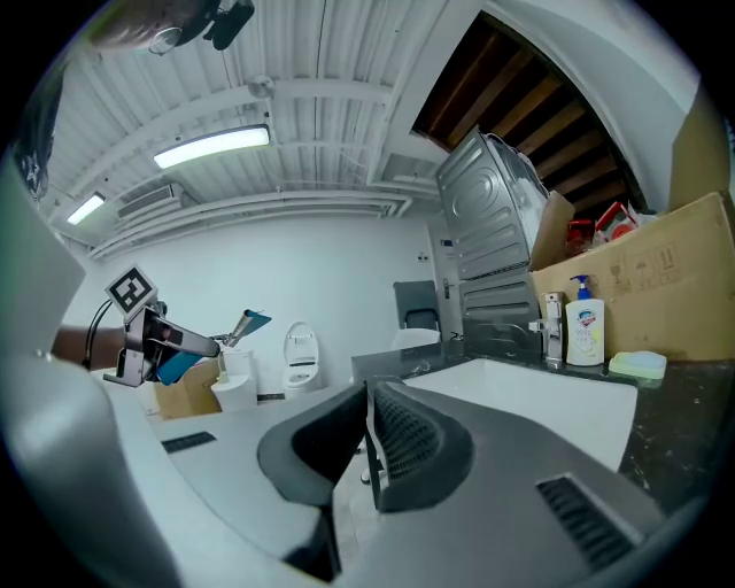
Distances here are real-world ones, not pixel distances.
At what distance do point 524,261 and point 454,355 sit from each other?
553 millimetres

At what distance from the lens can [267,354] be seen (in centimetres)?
206.4

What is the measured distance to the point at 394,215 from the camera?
9.083 ft

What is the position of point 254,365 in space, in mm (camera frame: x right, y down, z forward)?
(-1561, 967, 1995)

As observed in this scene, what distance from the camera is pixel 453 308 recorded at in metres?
2.785

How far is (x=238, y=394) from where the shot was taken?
1.529m

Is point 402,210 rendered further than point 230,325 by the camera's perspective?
Yes

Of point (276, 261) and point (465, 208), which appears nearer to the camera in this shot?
point (465, 208)

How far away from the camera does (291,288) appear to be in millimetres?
2257

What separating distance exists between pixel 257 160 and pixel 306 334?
2.311m

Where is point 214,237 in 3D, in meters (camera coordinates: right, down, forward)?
(-2.453, -0.900, 2.118)

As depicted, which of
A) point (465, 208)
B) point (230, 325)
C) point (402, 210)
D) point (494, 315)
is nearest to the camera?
point (494, 315)

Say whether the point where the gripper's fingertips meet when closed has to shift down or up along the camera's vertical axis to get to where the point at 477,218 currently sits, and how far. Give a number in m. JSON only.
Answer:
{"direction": "up", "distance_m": 0.491}

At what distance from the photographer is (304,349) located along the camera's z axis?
210.0 centimetres

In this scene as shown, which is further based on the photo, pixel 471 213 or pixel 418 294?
pixel 418 294

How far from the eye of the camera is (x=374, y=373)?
491mm

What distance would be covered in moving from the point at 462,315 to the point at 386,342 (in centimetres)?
151.5

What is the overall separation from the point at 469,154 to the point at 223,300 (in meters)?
3.101

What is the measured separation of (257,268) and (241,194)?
120.4 centimetres

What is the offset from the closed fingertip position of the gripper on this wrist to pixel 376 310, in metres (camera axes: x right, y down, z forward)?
(0.094, 0.182, 2.355)

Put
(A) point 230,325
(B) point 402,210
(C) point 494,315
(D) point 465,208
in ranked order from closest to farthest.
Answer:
(C) point 494,315, (D) point 465,208, (A) point 230,325, (B) point 402,210

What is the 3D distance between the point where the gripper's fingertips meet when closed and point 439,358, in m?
0.558

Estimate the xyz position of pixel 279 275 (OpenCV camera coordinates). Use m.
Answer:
(-1.259, -0.267, 2.252)

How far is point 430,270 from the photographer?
2792mm

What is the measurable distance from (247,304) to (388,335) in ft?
6.690

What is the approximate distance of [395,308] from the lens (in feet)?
8.316

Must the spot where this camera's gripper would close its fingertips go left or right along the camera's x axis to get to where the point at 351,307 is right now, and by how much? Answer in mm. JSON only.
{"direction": "left", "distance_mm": 244}
